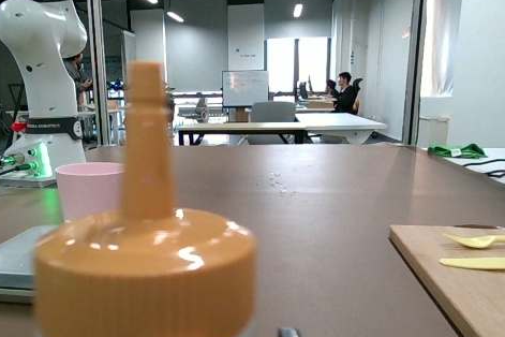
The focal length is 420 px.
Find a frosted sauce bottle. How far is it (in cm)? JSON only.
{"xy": [145, 284], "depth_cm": 7.2}
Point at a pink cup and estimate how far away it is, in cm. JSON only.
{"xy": [88, 185], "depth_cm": 39.9}
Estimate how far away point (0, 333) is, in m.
0.352
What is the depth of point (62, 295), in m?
0.074
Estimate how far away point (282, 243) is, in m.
0.552
